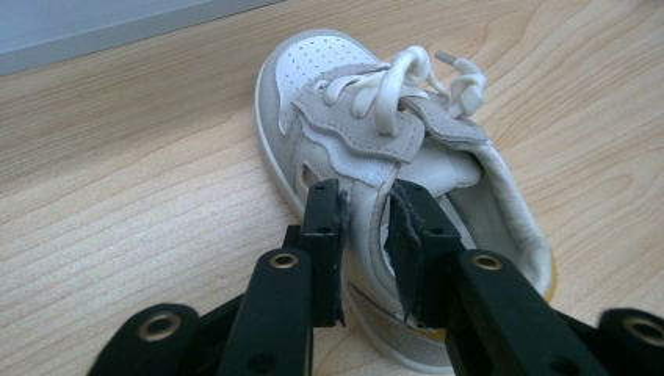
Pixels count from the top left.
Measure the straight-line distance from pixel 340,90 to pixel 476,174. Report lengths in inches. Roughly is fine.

I get 2 inches.

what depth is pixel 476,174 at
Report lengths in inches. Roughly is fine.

I'd say 5 inches.

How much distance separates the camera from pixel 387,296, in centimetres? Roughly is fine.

It's roughly 9 centimetres from the lens.

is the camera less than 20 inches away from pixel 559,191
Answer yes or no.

yes

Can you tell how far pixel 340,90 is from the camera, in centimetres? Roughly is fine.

Looks like 12 centimetres.

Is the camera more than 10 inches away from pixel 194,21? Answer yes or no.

no

